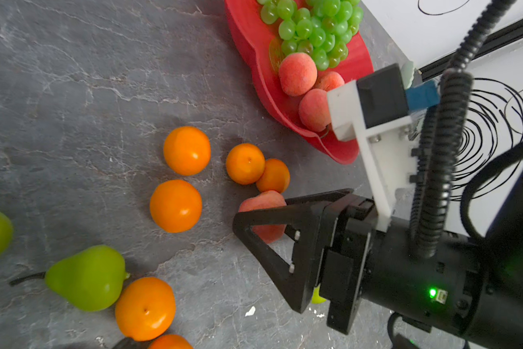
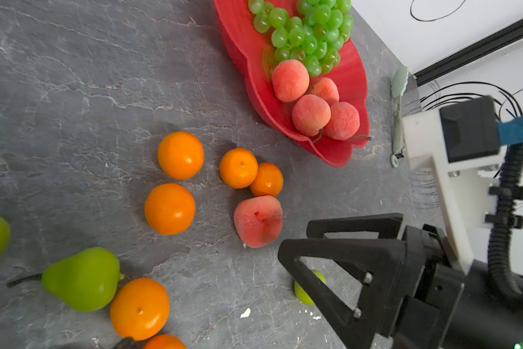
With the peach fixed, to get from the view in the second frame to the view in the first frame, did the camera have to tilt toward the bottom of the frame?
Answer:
Yes
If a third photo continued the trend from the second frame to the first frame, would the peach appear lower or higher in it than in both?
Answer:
Higher
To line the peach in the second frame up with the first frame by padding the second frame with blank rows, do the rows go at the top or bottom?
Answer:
Bottom
